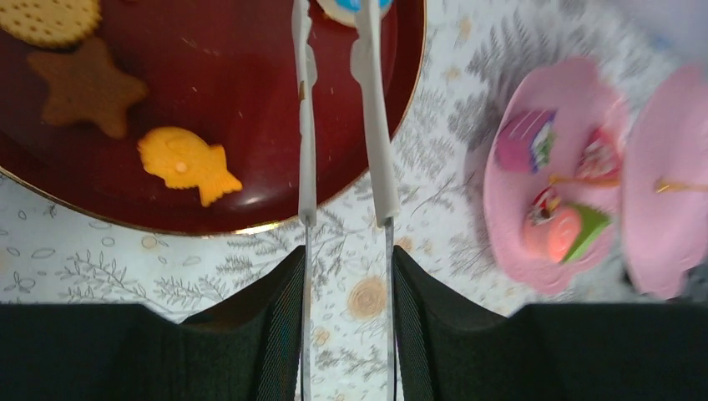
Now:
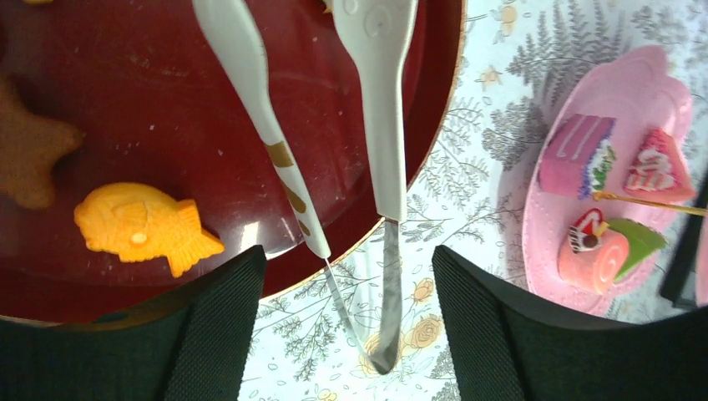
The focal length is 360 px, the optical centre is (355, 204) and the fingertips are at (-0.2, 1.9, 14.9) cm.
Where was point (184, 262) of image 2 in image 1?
[211, 194]
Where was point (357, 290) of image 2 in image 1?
[346, 240]
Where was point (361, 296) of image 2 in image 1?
[349, 246]
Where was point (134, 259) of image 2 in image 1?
[175, 186]
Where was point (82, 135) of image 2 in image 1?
[147, 90]
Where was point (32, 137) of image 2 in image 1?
[118, 85]
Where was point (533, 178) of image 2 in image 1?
[491, 157]
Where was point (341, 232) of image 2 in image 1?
[332, 184]
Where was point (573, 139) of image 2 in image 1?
[522, 125]
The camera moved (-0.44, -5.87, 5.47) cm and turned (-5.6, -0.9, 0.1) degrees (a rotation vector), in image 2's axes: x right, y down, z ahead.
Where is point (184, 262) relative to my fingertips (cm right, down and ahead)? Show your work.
Match in image 1: (211, 194)
Lens distortion: small
Corrected for the turn = (211, 194) rotated by (5.6, 0.9, -0.1) degrees = (216, 159)
Shift in y = 159 − 262 = -103 px
Pixels from centre = 159 − 204 = -45 px
Depth = (focal length × move down − pixels from centre × move ahead) / shift = (360 × (-5.87) − (-45) × 5.47) / (-103) = (-2113.2 − (-246.15)) / (-103) = -1867.05 / (-103) = 18.1 cm
Right of the camera = (x − centre x) × depth / focal length = (184 − 355) × 18.1 / 360 = -8.6 cm
Down from the camera = (y − centre y) × depth / focal length = (262 − 204) × 18.1 / 360 = 2.9 cm
Offset = (right, down, depth) − fingertips = (-8.6, 2.9, 18.1) − (-0.2, 1.9, 14.9) = (-8.4, 1.0, 3.2) cm
Would closing now pinch that exact spot? no
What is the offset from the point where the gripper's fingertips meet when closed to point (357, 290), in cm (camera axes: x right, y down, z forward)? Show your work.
Match in image 1: (346, 240)
Lens distortion: small
Corrected for the turn = (346, 240) rotated by (5.6, 0.9, -0.1) degrees = (352, 205)
Shift in y = 205 − 290 = -85 px
Pixels from centre = 205 − 204 = 1 px
Depth = (focal length × move down − pixels from centre × move ahead) / shift = (360 × (-5.87) − 1 × 5.47) / (-85) = (-2113.2 − 5.47) / (-85) = -2118.67 / (-85) = 24.9 cm
Right of the camera = (x − centre x) × depth / focal length = (357 − 355) × 24.9 / 360 = 0.1 cm
Down from the camera = (y − centre y) × depth / focal length = (290 − 204) × 24.9 / 360 = 5.9 cm
Offset = (right, down, depth) − fingertips = (0.1, 5.9, 24.9) − (-0.2, 1.9, 14.9) = (0.3, 4.0, 10.0) cm
Would closing now pinch that exact spot? no
